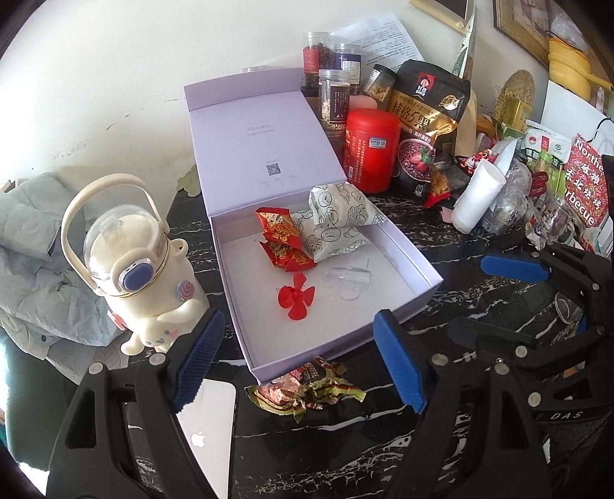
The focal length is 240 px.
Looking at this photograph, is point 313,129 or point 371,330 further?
point 313,129

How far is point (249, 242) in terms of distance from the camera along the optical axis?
353mm

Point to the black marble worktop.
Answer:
(345,453)

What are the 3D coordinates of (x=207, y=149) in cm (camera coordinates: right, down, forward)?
(-14.7, -15.4, 33.5)

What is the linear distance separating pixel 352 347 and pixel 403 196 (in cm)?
33.2

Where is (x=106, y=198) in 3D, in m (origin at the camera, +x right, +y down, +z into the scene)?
(-0.623, -0.154, 0.561)

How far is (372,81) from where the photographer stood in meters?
0.40

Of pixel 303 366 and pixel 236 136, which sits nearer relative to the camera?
pixel 303 366

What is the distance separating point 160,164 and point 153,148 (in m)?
0.05

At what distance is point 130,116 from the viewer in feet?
1.38

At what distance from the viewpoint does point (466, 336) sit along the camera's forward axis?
9.7 cm

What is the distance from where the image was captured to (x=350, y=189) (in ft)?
1.05

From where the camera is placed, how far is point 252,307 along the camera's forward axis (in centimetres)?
27.7

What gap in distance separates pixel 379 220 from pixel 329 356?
0.598ft

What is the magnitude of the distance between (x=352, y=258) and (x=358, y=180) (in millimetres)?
177

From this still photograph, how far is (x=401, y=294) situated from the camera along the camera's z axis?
0.28 metres

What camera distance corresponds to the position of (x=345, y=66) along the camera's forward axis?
0.37 meters

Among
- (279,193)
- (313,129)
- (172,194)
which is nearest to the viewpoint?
(279,193)
